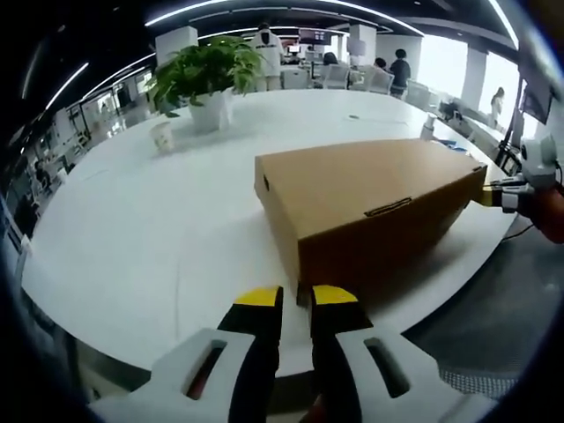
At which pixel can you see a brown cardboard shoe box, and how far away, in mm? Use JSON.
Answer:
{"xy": [371, 203], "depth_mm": 128}

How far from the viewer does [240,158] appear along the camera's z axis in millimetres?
389

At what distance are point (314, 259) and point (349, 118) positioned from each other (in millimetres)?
601

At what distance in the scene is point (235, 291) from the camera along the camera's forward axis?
7.45 inches

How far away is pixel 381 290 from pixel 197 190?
1.085 feet

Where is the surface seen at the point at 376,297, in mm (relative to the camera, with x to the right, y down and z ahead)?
(99, 106, 177)

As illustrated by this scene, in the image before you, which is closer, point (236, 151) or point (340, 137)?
point (236, 151)

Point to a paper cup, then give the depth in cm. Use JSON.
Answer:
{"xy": [160, 137], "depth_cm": 40.2}

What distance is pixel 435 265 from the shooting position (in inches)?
7.65

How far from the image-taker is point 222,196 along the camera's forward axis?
11.95 inches

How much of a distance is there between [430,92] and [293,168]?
14.052ft

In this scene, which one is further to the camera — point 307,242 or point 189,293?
point 189,293

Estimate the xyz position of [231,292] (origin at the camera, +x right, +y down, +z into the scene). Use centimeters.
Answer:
(-6.6, 9.9, 18.8)

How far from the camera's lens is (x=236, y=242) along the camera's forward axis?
0.236 metres

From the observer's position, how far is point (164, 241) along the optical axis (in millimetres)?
233

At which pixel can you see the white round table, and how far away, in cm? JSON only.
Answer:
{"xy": [132, 237], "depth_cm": 23.5}

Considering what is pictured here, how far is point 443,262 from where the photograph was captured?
0.195 metres

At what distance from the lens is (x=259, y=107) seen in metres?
0.684

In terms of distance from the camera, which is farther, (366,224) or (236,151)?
(236,151)

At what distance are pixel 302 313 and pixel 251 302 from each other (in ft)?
0.361

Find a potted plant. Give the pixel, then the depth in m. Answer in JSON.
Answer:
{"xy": [203, 79], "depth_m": 0.374}
